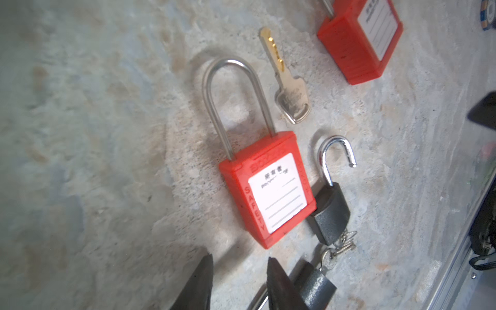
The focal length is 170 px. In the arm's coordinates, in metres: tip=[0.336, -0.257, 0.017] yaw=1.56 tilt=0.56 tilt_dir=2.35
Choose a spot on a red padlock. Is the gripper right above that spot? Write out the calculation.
Red padlock: at (268, 188)
Where the gripper would land: (231, 255)
Error right in the image ≈ 0.012 m
Error up in the image ≈ 0.040 m
Image right, in the arm's axes = (cos(yaw), sin(yaw)) = (cos(1.56), sin(1.56)) = (0.011, 1.000)
Image up, in the arm's axes = (-sin(yaw), cos(yaw)) = (-1.000, 0.011)
Move = error right × image right + error up × image up = 0.012 × (0.011, 1.000) + 0.040 × (-1.000, 0.011) = (-0.040, 0.012) m
Goal = tip + move = (0.336, -0.257) + (-0.040, 0.012) = (0.296, -0.245) m
Length of the move = √((-0.040)² + 0.012²) = 0.042 m
Lined up (within 0.02 m)? 0.042 ≥ 0.02, so no
